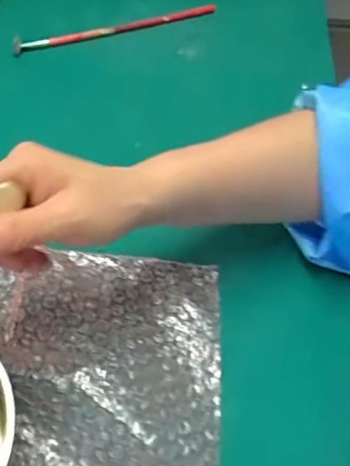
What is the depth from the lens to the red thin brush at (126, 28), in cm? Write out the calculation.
Edge pixels: (13, 47), (215, 6)
Actual size across the line of sight ≈ 24.2 cm
Size in the image = sqrt((215 - 13)^2 + (47 - 6)^2) = 206 px
Focal length ≈ 510 px
Distance = focal length * actual size / size in the image = 510 * 24.2 / 206 = 59.9 cm
